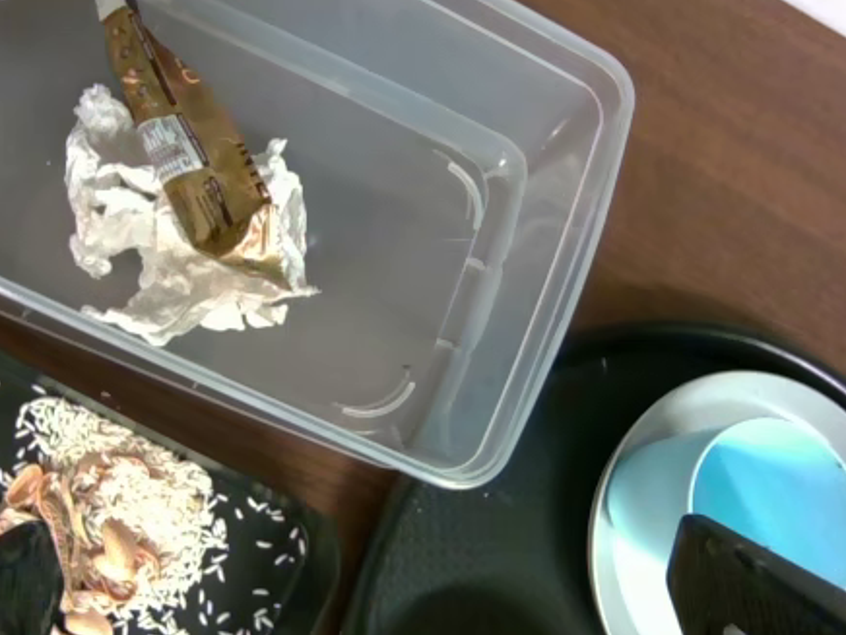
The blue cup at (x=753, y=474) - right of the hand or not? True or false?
True.

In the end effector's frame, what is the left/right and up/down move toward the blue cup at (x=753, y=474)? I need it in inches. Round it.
Right: 7 inches and down: 4 inches.

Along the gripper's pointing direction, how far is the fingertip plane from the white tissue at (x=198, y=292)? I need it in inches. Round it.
7 inches.

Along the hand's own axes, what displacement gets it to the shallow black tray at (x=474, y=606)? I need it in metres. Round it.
Right: 0.05 metres, down: 0.19 metres and forward: 0.15 metres.

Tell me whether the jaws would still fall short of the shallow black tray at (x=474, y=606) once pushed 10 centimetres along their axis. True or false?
True.

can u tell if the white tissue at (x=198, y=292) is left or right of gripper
Left.

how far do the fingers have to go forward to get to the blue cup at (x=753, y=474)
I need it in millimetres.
156 millimetres.

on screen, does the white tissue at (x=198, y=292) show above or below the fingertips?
Above.

